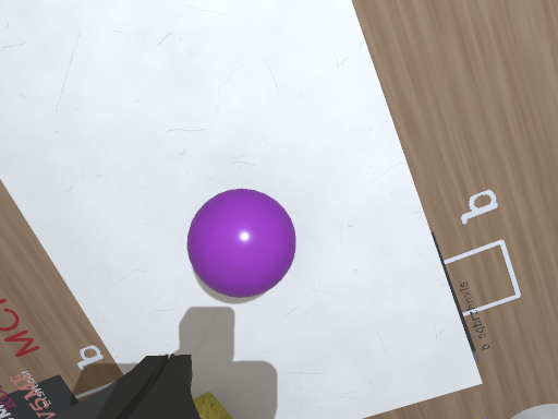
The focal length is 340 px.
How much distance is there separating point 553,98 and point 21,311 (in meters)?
0.41

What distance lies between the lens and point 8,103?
0.23 metres

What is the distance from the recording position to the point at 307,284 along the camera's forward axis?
252 mm

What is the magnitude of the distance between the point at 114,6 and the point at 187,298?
204mm

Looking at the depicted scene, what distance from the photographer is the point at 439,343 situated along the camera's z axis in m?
0.26

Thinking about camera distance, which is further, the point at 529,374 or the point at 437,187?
the point at 529,374

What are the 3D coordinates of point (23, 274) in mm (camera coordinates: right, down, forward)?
(-201, 51, 266)

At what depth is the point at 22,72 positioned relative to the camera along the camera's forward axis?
22.4 cm

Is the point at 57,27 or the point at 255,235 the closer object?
the point at 255,235

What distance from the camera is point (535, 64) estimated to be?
0.21 metres

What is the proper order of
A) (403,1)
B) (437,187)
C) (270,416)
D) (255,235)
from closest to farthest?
(255,235), (403,1), (437,187), (270,416)

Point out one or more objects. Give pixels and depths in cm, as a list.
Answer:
- ball [241,242]: 17.8 cm

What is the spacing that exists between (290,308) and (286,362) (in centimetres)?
4.9

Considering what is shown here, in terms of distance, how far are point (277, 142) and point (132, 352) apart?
0.679 ft

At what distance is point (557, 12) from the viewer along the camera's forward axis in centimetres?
20.0

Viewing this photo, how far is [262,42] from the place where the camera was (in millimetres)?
211

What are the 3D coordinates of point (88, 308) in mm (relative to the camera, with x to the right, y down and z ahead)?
(-151, 78, 268)

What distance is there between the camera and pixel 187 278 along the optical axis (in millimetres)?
257
